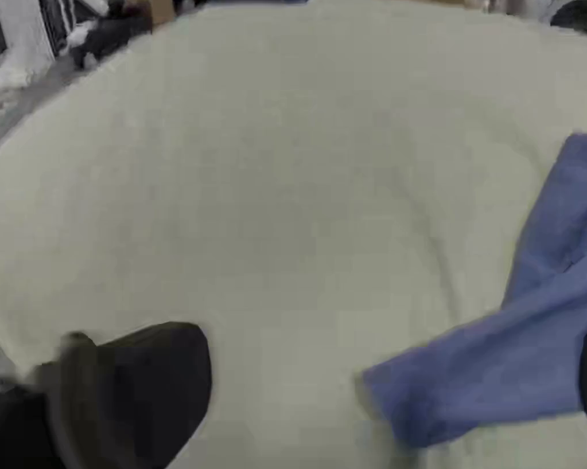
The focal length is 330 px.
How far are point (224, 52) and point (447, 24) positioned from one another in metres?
0.492

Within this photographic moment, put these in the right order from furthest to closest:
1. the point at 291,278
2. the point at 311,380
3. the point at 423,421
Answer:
the point at 291,278 > the point at 311,380 > the point at 423,421

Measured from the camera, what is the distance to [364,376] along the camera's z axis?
183 millimetres

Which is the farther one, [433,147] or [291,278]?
[433,147]

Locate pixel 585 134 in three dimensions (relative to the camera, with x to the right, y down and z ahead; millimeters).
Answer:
(330, -103, 254)

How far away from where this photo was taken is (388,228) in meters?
0.245

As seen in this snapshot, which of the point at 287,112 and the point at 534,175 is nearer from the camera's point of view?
the point at 534,175

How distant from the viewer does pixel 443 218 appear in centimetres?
24.1

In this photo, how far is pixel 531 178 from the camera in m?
0.251

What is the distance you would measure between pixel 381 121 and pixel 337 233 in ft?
0.524

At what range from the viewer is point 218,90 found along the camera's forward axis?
0.413 metres

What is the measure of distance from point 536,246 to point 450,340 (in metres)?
0.106

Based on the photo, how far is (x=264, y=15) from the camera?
0.640 meters

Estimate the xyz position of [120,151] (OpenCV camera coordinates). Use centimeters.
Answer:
(-20.9, -8.4, 35.3)

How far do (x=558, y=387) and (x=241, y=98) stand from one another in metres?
0.430

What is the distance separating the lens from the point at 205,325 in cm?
21.7

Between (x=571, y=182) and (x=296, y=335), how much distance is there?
0.278m

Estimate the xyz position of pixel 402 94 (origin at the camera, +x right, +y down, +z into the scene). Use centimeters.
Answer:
(13.1, -17.3, 36.1)

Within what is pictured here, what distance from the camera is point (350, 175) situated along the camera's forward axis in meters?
0.285

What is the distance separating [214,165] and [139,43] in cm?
52.8

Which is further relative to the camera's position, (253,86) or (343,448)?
(253,86)

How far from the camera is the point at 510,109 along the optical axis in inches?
12.74

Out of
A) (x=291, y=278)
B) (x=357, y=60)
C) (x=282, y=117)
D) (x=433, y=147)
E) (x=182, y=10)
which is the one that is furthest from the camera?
(x=182, y=10)
